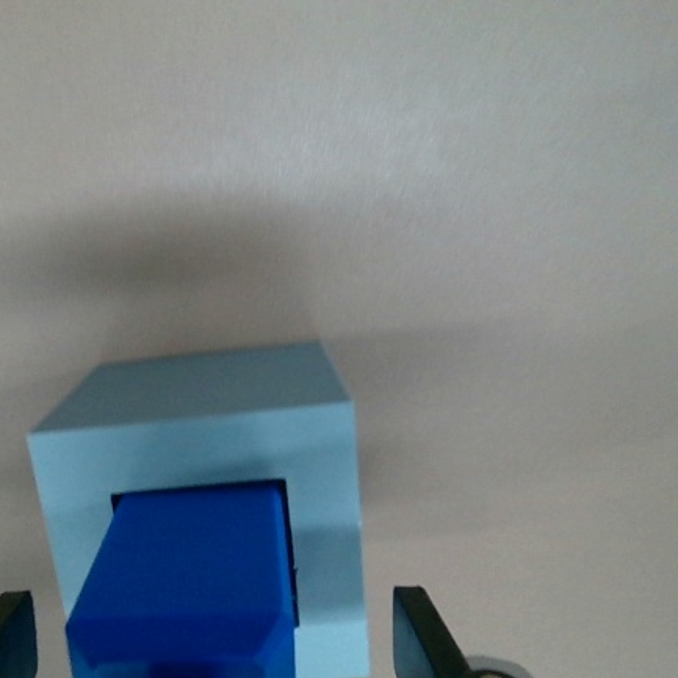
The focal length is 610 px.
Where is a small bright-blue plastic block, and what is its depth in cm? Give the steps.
Position in the image: (182, 622)
Endpoints: (67, 621), (293, 616)
Apparent span = sqrt((293 - 67)^2 + (621 - 616)^2) = 226 px
True span: about 4.5 cm
Distance = focal length * true span / apparent span = 610 * 4.5 / 226 = 12.1 cm
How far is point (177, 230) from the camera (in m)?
0.229
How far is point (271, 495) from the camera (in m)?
0.167
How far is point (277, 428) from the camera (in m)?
0.168
